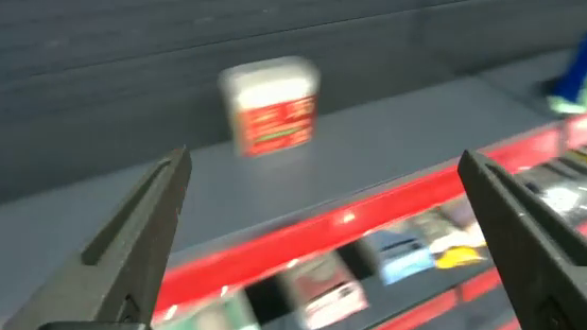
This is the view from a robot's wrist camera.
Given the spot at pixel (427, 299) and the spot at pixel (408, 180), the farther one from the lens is the spot at pixel (427, 299).
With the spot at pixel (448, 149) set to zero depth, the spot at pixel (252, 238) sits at -5.6 cm.
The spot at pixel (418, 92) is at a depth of 51.1 cm.
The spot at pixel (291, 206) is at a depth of 35.7 cm.
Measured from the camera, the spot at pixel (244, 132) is 39.8 cm away.
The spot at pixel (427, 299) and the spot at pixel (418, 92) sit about 44.5 cm from each other.
